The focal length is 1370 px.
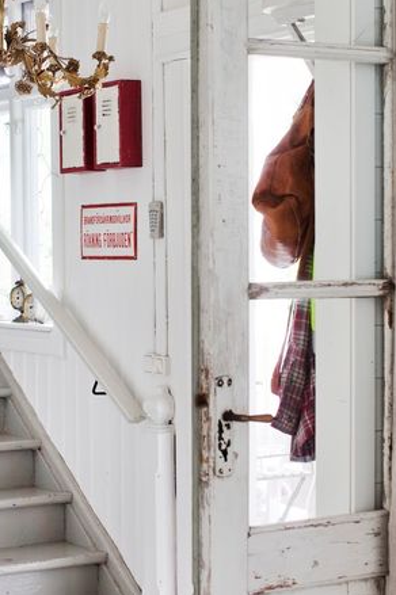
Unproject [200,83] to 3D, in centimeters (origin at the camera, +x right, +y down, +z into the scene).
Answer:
(0, -43, 276)

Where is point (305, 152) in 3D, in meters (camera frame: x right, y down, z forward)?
(0.23, -0.31, 2.94)

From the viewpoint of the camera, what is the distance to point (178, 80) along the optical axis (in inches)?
185

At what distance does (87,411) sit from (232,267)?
2.58m

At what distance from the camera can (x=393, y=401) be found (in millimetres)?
2953

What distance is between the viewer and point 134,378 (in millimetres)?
4996

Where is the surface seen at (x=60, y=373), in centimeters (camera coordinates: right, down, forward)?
(-55, 30, 545)

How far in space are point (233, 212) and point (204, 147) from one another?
0.15 metres

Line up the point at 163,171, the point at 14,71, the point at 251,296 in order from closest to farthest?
the point at 251,296 < the point at 163,171 < the point at 14,71

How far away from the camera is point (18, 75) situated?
6335 millimetres

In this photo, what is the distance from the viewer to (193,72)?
278 cm

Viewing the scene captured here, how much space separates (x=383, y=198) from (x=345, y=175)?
104mm

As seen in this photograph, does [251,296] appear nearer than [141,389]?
Yes

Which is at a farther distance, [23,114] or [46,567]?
[23,114]

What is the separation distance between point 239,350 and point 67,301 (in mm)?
2681

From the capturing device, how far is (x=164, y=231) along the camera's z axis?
15.7 ft

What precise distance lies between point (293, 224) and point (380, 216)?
23 cm

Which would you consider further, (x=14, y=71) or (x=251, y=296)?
(x=14, y=71)

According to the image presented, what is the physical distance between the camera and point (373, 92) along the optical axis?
3004mm

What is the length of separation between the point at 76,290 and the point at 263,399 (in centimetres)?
255

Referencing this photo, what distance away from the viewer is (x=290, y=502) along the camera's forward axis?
2.90 m

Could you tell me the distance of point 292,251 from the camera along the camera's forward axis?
2912 mm

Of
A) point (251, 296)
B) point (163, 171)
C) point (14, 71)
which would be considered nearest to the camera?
point (251, 296)
